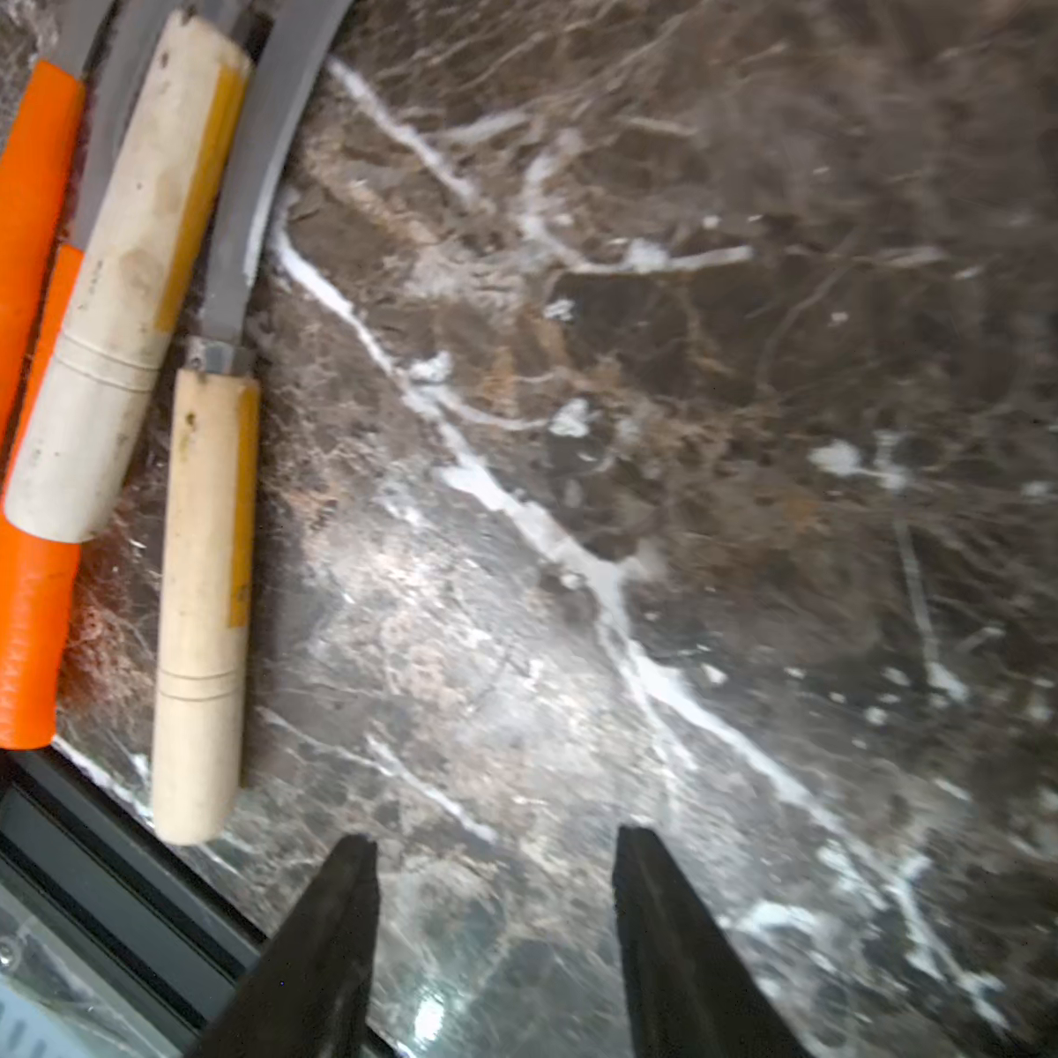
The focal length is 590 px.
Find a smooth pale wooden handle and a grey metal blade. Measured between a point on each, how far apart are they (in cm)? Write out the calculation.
Smooth pale wooden handle: pixel (202, 604), depth ≈ 16.1 cm
Grey metal blade: pixel (261, 163), depth ≈ 15.4 cm
Gap in the image plane ≈ 10.9 cm
Depth gap = 16.1 - 15.4 = 0.7 cm
Total distance = √(gap in the image plane² + depth gap²) = √(10.9² + 0.7²) = 10.9 cm
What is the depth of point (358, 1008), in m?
0.085
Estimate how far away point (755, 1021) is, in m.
0.059
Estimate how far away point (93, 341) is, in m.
0.150
